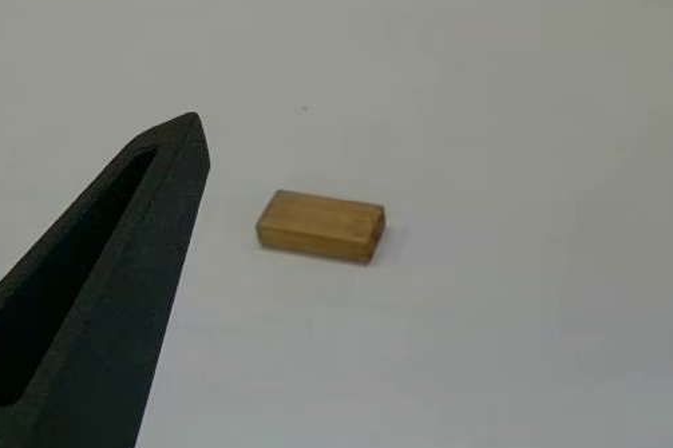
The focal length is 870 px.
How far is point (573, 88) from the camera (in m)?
0.522
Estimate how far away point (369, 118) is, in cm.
50.0
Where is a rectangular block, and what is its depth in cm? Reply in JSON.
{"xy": [309, 224], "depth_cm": 41.2}
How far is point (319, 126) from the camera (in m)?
0.496
